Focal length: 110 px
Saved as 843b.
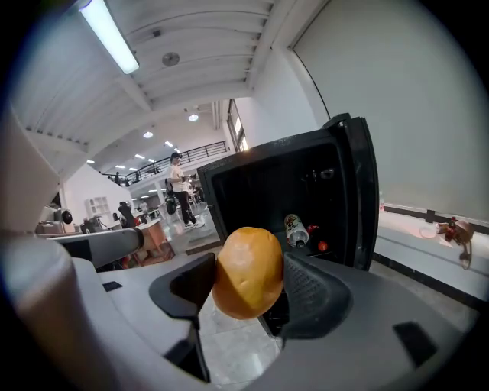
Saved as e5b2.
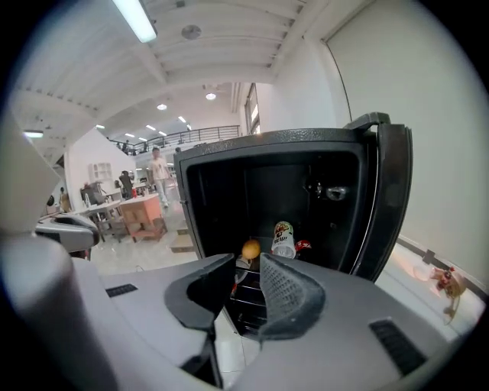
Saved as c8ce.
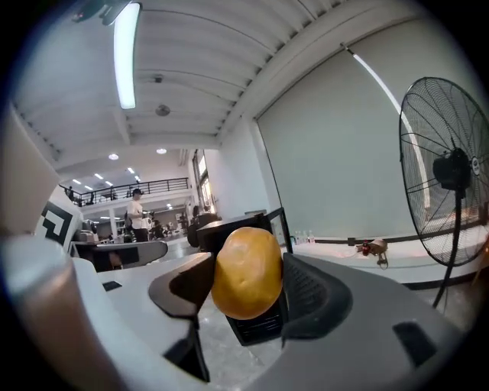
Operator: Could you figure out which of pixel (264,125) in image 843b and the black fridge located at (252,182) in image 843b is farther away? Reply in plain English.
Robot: I think pixel (264,125) in image 843b.
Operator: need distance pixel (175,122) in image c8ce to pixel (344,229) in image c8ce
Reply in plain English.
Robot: Roughly 3.37m in a straight line.
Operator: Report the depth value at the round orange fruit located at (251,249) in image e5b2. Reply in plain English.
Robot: Depth: 0.41m.
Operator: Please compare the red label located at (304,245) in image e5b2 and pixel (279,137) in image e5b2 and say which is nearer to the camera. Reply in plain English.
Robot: Pixel (279,137) in image e5b2 is nearer.
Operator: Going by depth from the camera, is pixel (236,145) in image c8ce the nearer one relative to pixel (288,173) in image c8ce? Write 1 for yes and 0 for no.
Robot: 0
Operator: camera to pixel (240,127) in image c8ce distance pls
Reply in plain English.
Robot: Estimated at 2.13m.
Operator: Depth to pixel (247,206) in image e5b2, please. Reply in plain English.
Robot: It's about 0.57m away.
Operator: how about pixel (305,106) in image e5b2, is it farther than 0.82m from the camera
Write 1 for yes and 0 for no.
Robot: 1
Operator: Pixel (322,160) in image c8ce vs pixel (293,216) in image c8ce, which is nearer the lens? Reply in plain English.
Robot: Pixel (322,160) in image c8ce is nearer.
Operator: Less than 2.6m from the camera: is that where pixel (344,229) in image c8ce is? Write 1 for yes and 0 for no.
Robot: 1
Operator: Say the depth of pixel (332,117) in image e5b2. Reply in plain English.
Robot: About 0.89m.
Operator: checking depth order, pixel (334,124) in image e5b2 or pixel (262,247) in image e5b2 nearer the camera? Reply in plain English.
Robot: That would be pixel (262,247) in image e5b2.
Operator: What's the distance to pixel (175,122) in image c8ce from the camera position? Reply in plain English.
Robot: Roughly 1.95m.
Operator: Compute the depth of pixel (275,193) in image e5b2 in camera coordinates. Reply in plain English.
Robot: Somewhere near 0.51m.
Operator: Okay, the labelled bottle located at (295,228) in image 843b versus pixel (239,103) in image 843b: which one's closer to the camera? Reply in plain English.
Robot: It looks like the labelled bottle located at (295,228) in image 843b is nearer.
